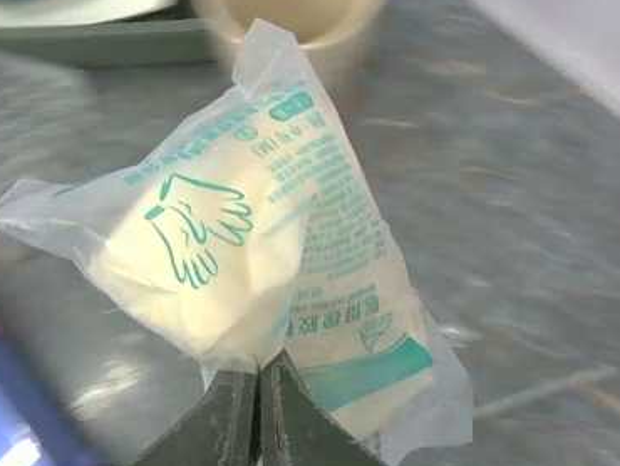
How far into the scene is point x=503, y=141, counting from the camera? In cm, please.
46.7 cm
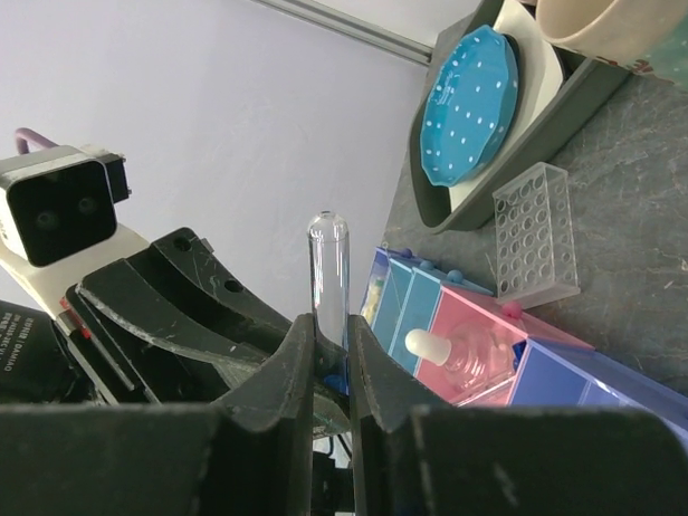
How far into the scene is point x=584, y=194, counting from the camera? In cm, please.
42.3 cm
